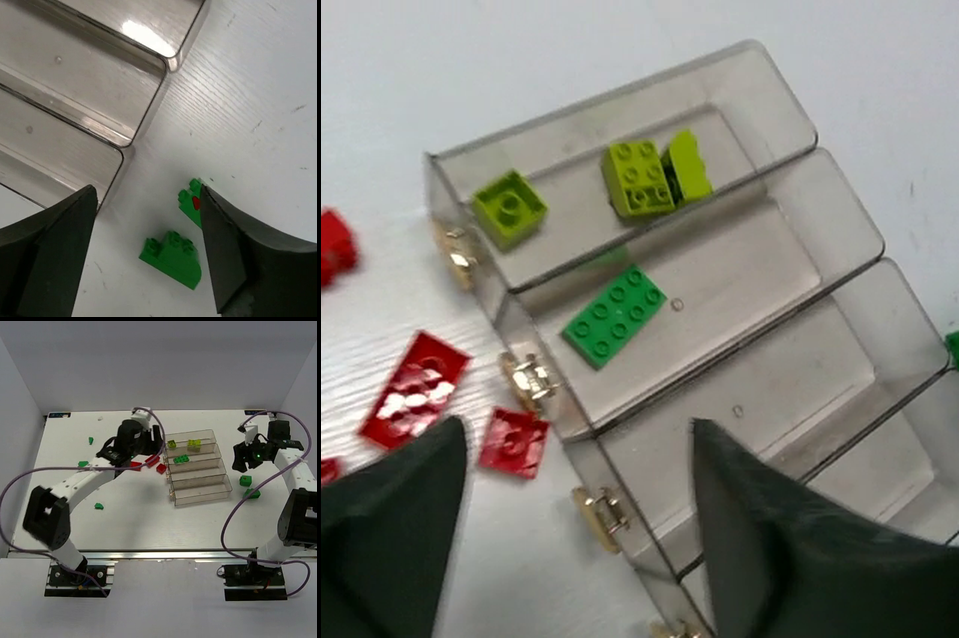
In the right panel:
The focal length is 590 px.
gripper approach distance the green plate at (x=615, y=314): 16.4 cm.
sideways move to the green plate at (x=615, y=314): Right: 1.4 cm.
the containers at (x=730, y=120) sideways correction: Right: 9.7 cm.
